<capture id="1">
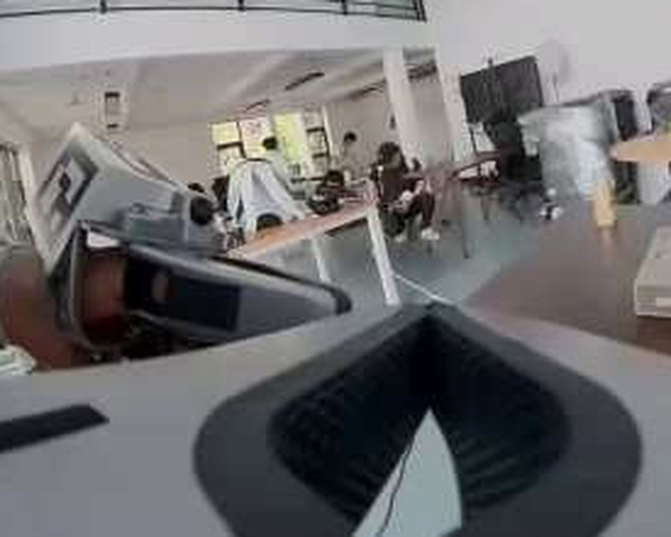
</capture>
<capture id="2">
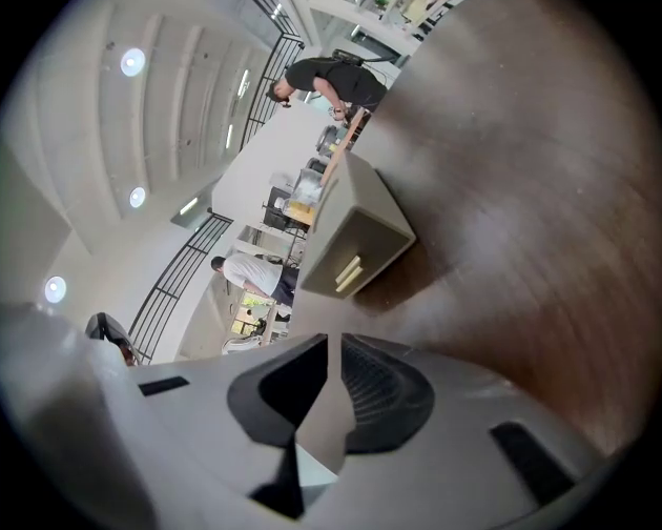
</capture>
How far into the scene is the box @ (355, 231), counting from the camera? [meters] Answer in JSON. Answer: {"result_m": 0.13}
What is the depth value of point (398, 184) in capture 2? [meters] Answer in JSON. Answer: {"result_m": 0.18}
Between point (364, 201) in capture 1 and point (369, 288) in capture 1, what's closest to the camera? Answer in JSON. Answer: {"result": "point (364, 201) in capture 1"}
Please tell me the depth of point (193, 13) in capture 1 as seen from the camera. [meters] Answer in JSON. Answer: {"result_m": 3.28}
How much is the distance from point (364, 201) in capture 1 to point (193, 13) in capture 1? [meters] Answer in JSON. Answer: {"result_m": 3.01}
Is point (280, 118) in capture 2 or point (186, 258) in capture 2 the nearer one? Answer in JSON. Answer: {"result": "point (280, 118) in capture 2"}
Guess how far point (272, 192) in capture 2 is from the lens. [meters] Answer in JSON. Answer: {"result_m": 3.46}
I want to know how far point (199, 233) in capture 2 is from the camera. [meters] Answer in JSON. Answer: {"result_m": 3.75}
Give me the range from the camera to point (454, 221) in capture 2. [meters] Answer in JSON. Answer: {"result_m": 0.10}
